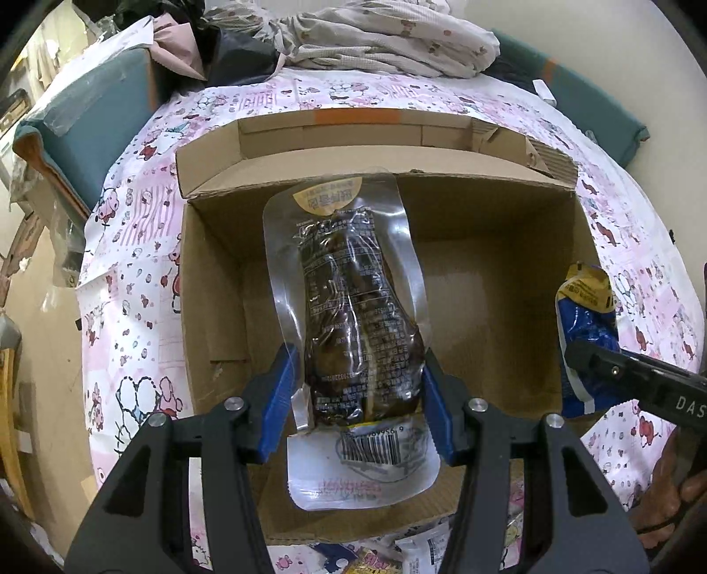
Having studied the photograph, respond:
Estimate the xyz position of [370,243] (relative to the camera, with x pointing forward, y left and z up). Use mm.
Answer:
(114, -7, 17)

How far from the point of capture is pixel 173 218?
28.6 cm

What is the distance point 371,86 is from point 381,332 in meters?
0.649

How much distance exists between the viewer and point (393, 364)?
0.324 ft

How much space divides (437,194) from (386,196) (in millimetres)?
54

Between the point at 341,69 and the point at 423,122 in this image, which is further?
the point at 341,69

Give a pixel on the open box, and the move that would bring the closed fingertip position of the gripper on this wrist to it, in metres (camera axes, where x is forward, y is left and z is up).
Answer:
(212,274), offset (0.014, 0.084, 0.040)

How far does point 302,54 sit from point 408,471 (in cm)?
95.5

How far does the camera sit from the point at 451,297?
0.760 ft

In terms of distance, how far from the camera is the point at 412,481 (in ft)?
0.298

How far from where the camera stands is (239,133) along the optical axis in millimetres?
244

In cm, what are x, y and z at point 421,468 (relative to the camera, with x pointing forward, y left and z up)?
(9.4, -2.8, -7.9)

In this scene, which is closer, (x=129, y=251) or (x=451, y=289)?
(x=451, y=289)

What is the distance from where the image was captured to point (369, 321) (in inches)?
4.08

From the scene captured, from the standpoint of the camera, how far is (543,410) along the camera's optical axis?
19.2cm

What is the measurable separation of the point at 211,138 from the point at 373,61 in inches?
27.67

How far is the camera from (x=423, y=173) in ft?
0.450

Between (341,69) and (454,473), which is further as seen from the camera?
(341,69)
